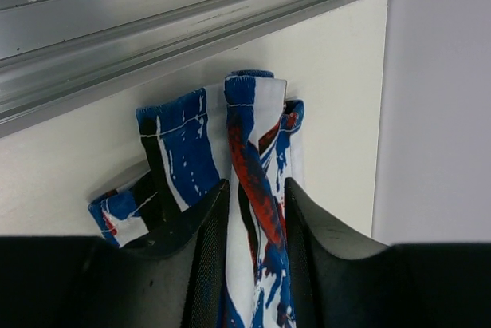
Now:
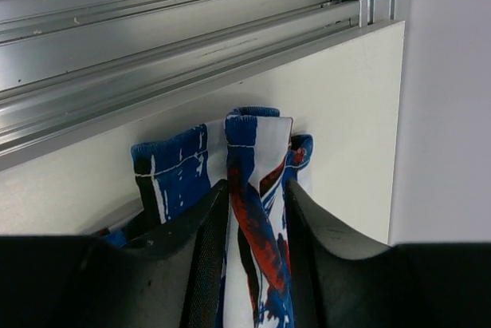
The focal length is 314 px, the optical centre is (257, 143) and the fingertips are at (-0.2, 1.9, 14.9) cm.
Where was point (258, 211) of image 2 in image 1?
[258, 167]
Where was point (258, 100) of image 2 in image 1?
[253, 65]
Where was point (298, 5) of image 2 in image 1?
out of view
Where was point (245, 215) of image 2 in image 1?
[246, 172]
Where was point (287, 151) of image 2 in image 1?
[282, 112]
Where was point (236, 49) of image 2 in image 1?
[229, 17]
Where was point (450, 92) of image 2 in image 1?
[430, 57]
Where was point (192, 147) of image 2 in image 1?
[193, 109]
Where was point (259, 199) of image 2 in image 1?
[258, 156]
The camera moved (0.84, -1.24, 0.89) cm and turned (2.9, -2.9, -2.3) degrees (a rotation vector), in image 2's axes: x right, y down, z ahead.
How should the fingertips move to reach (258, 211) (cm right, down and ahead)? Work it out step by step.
Match in image 1: (258, 167)
Lens distortion: small
Corrected for the turn = (258, 167) rotated by (-2.9, 2.9, 2.3) degrees = (273, 183)
Disparity in y = 183 - 211 = -28 px
Pixels from centre = 183 - 143 = 40 px
Depth = (focal length * move down - pixels from centre * move ahead) / disparity = (314 * (-1.24) - 40 * 0.89) / (-28) = (-389.36 - 35.6) / (-28) = -424.96 / (-28) = 15.2 cm
Right of the camera = (x - centre x) * depth / focal length = (258 - 257) * 15.2 / 314 = 0.0 cm
Down from the camera = (y - centre y) * depth / focal length = (211 - 143) * 15.2 / 314 = 3.3 cm
Offset = (right, down, depth) - fingertips = (0.0, 3.3, 15.2) - (-0.2, 1.9, 14.9) = (0.2, 1.4, 0.3) cm
Would closing now pinch that exact spot? maybe
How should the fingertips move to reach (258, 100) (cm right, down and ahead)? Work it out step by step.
Match in image 1: (253, 65)
Lens distortion: small
Corrected for the turn = (253, 65) rotated by (-2.9, 2.9, 2.3) degrees = (272, 82)
Disparity in y = 82 - 100 = -18 px
Pixels from centre = 82 - 143 = -61 px
Depth = (focal length * move down - pixels from centre * move ahead) / disparity = (314 * (-1.24) - (-61) * 0.89) / (-18) = (-389.36 - (-54.29)) / (-18) = -335.07 / (-18) = 18.6 cm
Right of the camera = (x - centre x) * depth / focal length = (258 - 257) * 18.6 / 314 = 0.1 cm
Down from the camera = (y - centre y) * depth / focal length = (100 - 143) * 18.6 / 314 = -2.5 cm
Offset = (right, down, depth) - fingertips = (0.1, -2.5, 18.6) - (-0.2, 1.9, 14.9) = (0.3, -4.4, 3.7) cm
Would closing now pinch that exact spot? no
